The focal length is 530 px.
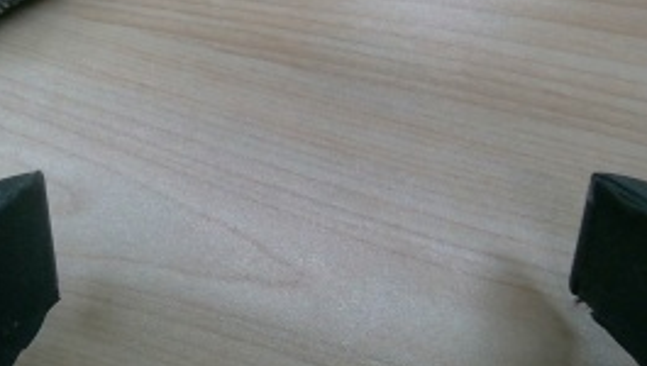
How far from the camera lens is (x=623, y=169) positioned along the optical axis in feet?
0.406

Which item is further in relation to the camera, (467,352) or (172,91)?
(172,91)

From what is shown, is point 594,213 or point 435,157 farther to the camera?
point 435,157

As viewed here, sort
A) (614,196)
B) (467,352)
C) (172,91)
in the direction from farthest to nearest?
(172,91), (467,352), (614,196)

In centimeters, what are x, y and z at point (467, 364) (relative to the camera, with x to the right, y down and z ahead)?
(2.6, 3.3, 10.2)

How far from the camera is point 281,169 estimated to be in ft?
0.384

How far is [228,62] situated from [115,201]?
44 mm

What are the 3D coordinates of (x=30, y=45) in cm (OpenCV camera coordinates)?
(-7.5, -3.5, 12.7)

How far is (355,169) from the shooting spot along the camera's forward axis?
118 mm

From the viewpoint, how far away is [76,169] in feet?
0.371

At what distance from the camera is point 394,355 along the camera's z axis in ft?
0.335

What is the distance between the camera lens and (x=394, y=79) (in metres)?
0.130

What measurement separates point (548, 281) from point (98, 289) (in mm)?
89

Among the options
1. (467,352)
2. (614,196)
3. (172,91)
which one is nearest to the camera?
(614,196)

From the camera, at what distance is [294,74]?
5.06 inches

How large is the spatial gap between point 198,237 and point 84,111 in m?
0.043

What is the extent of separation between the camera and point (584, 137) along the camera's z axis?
126 mm

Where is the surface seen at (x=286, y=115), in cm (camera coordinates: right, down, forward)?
(-0.9, -1.6, 12.3)

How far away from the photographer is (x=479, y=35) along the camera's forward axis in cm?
13.7

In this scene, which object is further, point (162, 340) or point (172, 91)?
point (172, 91)

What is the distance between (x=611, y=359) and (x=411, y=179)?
0.162ft

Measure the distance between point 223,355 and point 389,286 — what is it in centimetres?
3.5

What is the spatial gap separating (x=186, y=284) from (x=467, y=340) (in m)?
0.055
